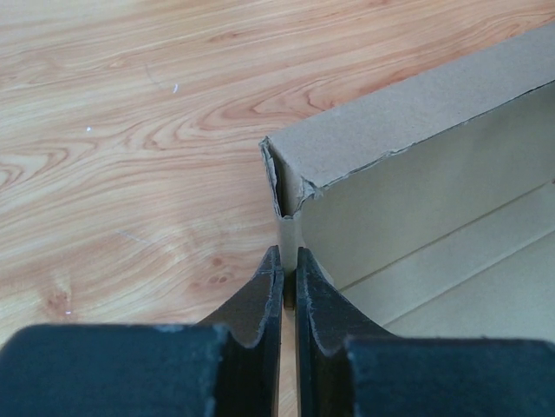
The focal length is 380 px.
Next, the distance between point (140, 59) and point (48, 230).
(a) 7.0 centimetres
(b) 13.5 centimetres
b
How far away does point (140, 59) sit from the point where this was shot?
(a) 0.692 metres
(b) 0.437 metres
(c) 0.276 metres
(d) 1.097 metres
c
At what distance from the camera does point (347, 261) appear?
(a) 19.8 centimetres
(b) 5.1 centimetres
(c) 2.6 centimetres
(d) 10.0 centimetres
a
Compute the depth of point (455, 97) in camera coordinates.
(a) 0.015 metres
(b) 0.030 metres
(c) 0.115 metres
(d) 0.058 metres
c
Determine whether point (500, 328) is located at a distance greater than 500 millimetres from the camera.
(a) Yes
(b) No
b
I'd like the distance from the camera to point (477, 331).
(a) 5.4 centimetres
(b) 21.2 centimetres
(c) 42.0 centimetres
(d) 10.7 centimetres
b
